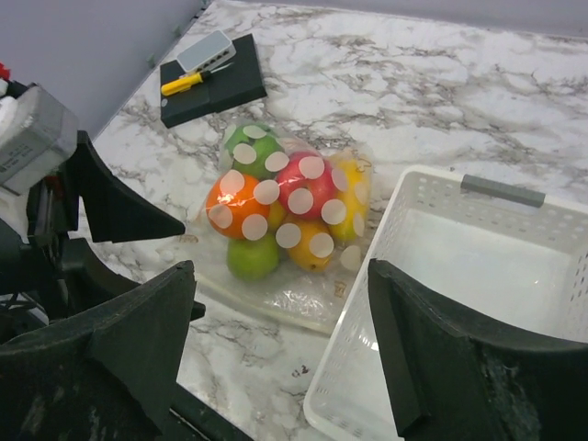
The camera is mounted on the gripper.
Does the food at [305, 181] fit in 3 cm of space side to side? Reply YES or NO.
NO.
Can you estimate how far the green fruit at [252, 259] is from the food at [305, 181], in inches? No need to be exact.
Approx. 4 in.
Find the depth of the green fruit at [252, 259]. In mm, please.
Approx. 432 mm.
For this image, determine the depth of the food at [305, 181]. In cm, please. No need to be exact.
Approx. 40 cm.
